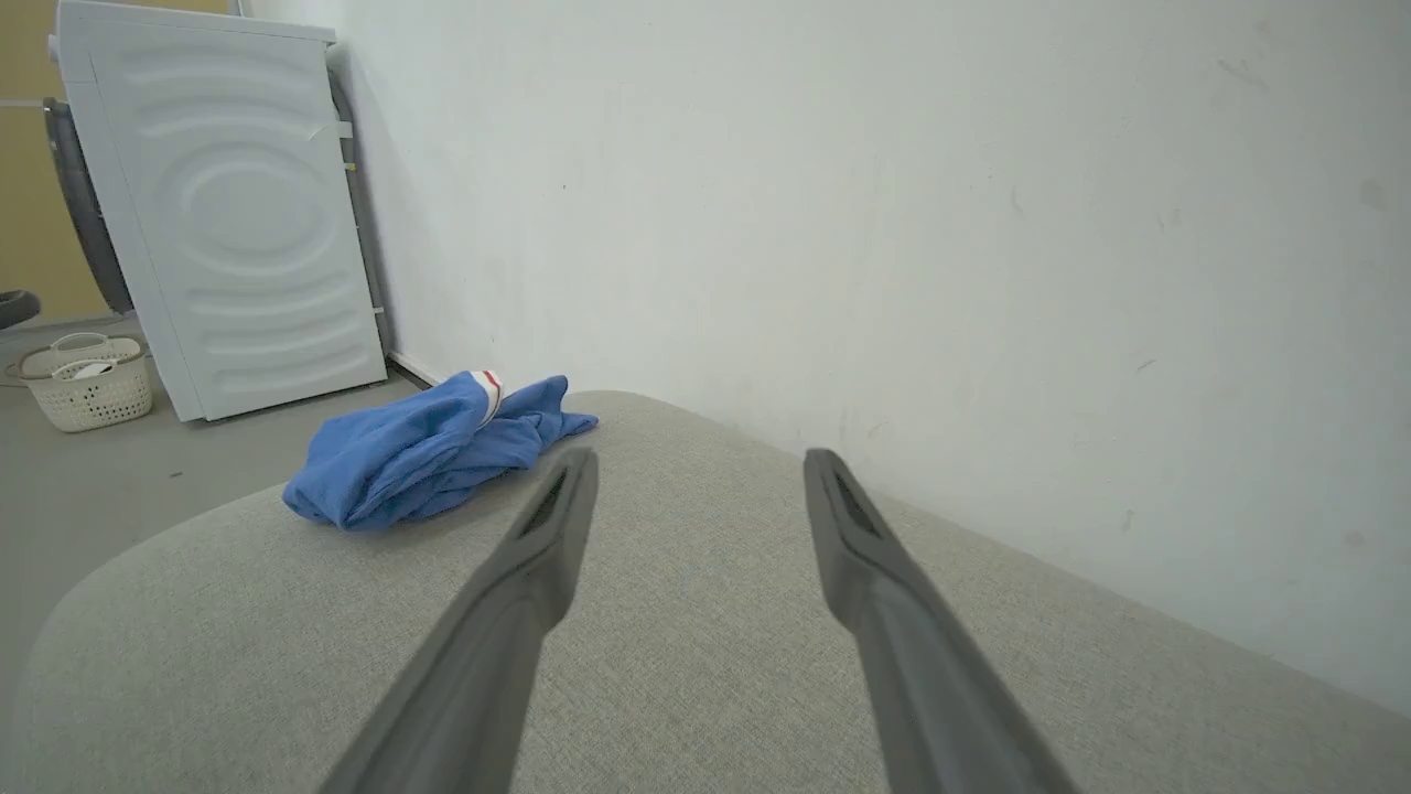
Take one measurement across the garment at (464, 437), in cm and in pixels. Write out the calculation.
True span ≈ 21.4 cm
Endpoints: (285, 502), (562, 402)
Span in the image = √((562 − 285)² + (502 − 402)²) = 294 px
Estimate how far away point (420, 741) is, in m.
0.056
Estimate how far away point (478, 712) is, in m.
0.062
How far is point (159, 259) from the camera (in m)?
1.140
